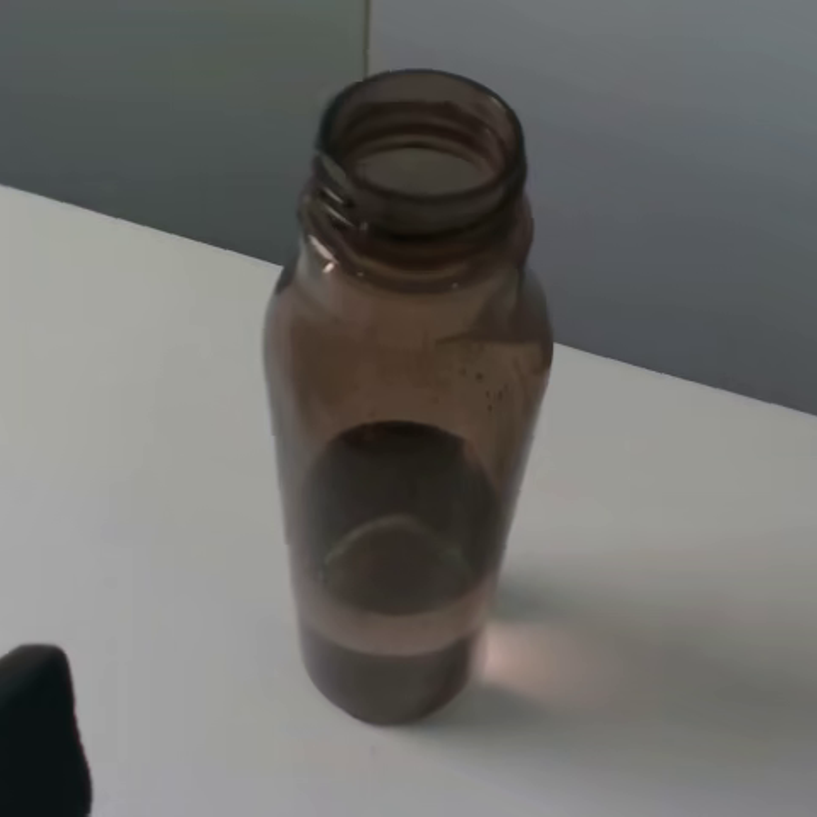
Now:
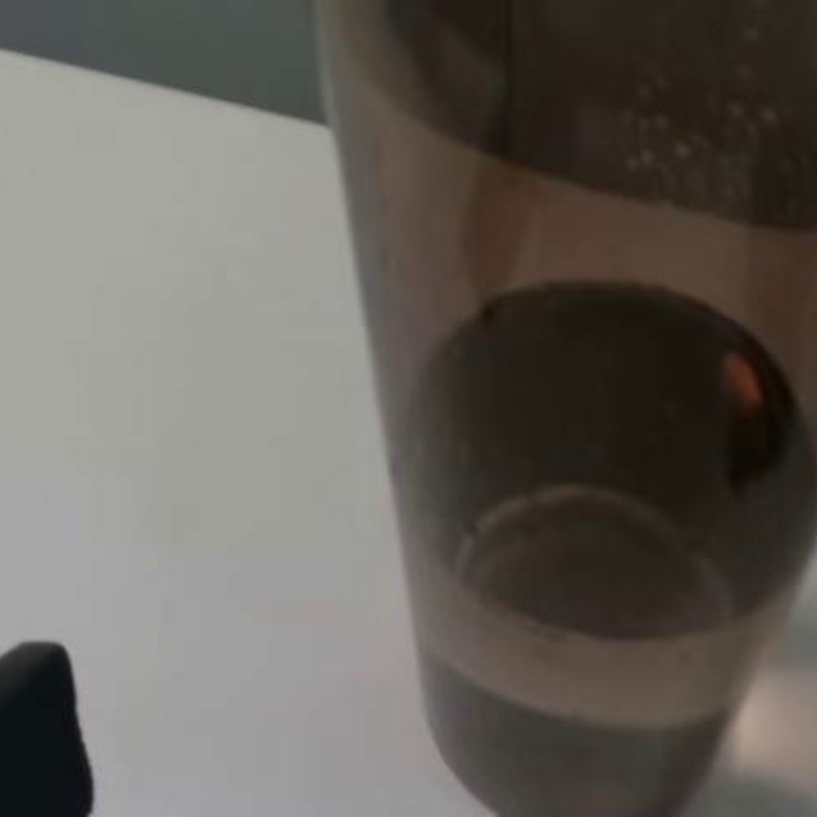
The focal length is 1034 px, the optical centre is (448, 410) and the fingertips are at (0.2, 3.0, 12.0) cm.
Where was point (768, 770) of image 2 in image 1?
[502, 680]
